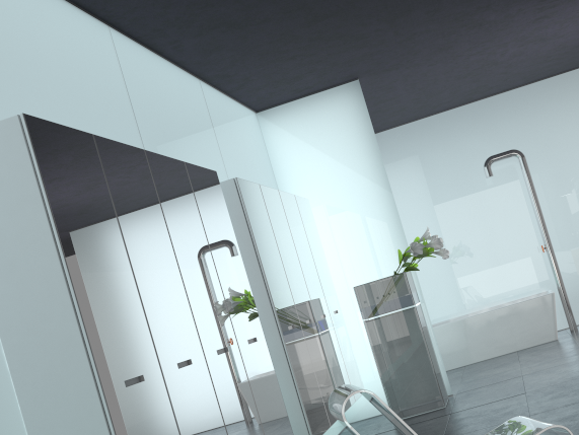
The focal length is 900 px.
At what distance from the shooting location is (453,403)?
30.8 ft

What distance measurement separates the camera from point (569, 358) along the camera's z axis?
396 inches

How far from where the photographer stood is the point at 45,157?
13.8ft

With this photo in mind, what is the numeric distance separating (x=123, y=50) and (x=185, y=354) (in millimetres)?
2809

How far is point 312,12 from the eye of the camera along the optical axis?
25.3ft

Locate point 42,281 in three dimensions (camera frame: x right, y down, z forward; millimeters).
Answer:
(-1086, 286, 4091)

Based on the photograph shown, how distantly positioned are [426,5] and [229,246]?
3323 millimetres

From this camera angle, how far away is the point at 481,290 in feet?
44.9

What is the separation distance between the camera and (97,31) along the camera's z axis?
21.4ft

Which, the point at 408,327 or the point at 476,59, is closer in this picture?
the point at 408,327

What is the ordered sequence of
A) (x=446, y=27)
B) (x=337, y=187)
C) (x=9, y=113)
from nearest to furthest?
(x=9, y=113) → (x=446, y=27) → (x=337, y=187)

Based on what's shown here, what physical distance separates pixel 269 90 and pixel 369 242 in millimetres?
2043

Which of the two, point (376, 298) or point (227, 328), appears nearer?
point (227, 328)

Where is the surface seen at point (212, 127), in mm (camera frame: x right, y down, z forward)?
(-716, -845, 8640)

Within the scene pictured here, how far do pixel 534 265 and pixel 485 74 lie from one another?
3209 mm

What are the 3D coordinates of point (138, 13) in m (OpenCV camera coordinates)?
(-1.08, -1.47, 6.72)

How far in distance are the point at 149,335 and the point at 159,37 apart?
334 cm

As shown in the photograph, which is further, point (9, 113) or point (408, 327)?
point (408, 327)

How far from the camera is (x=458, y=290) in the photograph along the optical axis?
13.8m

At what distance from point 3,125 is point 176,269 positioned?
59.7 inches

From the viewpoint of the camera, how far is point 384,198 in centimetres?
1026

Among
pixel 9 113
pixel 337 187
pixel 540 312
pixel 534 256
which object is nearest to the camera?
pixel 9 113

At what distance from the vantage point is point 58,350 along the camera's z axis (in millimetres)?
4061
